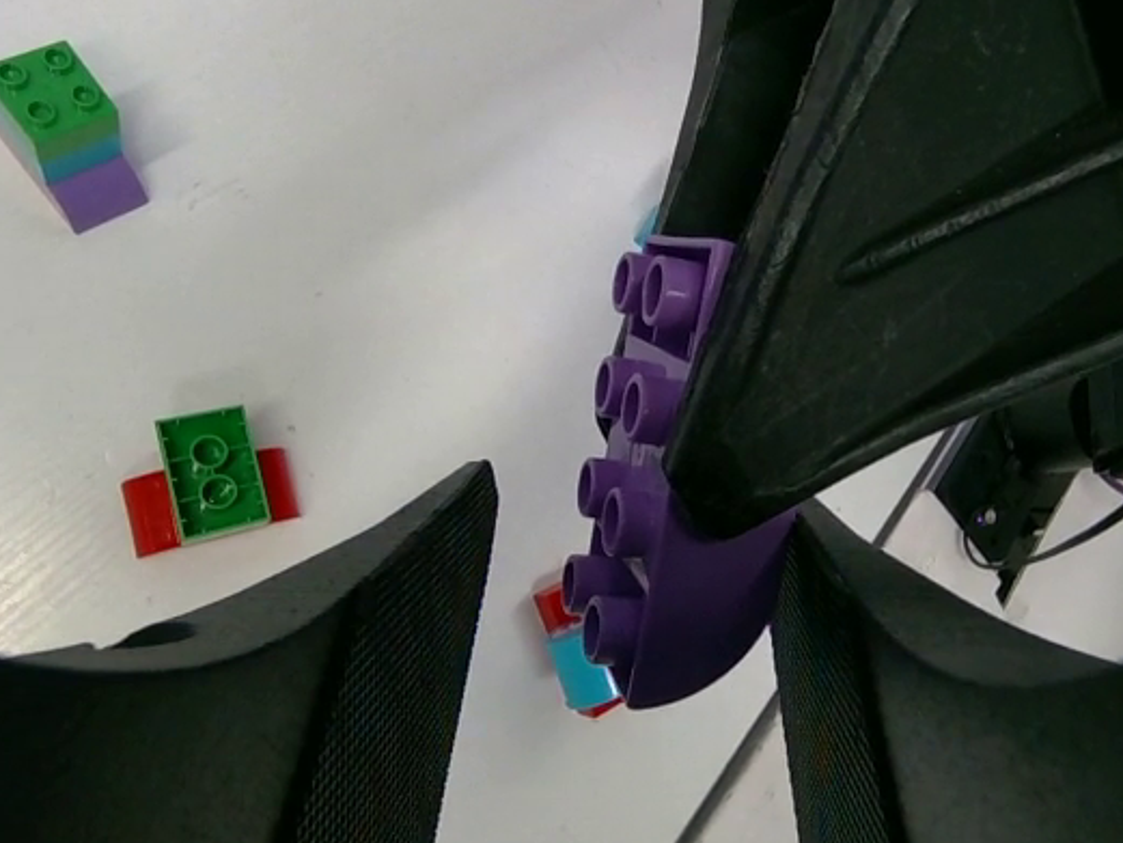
### In this picture, how far from the camera is the green lego at (208, 449)?
a. 32.8 centimetres
b. 68.5 centimetres
c. 47.4 centimetres
d. 22.7 centimetres
a.

### Give the true size of the green lego at (208, 449) along its longest axis.
a. 2.3 centimetres
b. 9.7 centimetres
c. 4.7 centimetres
d. 1.1 centimetres
c.

### Say the depth of the purple lego at (675, 602).
a. 6.1 centimetres
b. 11.3 centimetres
b.

